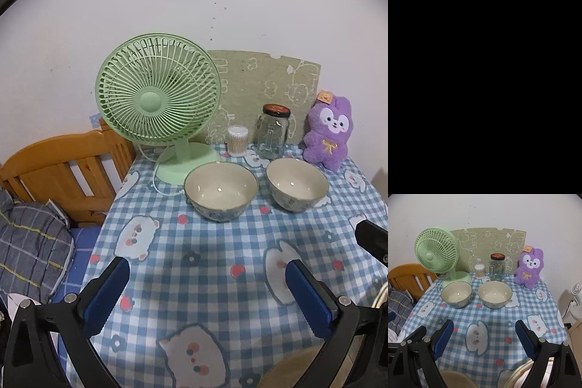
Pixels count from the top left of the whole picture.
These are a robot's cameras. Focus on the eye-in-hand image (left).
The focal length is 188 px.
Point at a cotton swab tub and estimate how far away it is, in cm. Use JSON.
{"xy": [237, 140], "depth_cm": 45.3}
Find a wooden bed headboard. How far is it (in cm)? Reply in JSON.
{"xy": [61, 172], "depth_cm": 57.1}
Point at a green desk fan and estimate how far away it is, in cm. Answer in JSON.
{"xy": [158, 98], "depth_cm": 24.2}
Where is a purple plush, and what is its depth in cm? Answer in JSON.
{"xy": [328, 131], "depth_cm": 39.3}
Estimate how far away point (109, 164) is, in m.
0.583
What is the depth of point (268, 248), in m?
0.299
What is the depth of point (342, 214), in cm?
33.4
